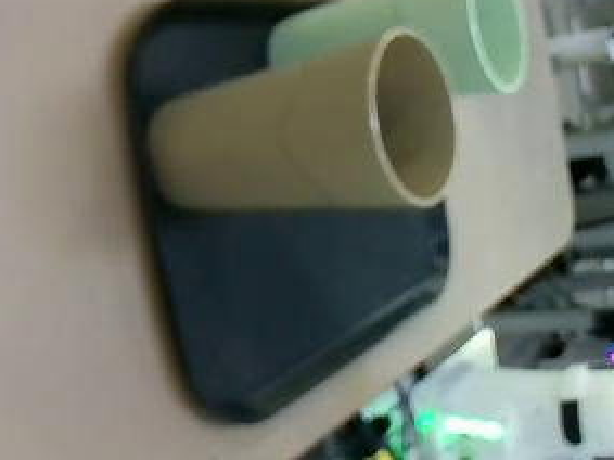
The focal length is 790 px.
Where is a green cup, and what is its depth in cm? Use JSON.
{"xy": [463, 7], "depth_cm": 44.7}
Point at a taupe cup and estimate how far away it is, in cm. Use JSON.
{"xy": [352, 126], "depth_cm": 34.8}
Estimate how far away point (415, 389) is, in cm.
99.1
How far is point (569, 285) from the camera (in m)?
2.658
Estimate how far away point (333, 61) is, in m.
0.365
